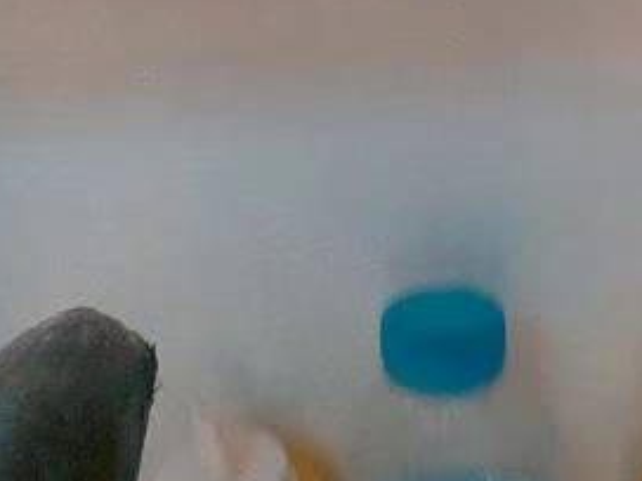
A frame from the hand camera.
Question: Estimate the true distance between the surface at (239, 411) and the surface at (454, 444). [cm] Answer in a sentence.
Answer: The distance separating the surface at (239, 411) and the surface at (454, 444) is roughly 8.3 centimeters.

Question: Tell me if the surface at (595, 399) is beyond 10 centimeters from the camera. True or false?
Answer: True.

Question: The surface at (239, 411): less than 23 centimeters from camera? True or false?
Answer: False.

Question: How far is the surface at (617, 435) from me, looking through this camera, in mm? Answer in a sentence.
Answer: The estimated depth of the surface at (617, 435) from the camera is 267 millimeters.

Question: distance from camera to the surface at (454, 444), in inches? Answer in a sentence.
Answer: The distance between the lens and the surface at (454, 444) is 9.4 inches.

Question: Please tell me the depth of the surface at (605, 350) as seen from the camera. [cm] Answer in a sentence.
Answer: Measured from the camera, the surface at (605, 350) is 25.6 centimeters away.

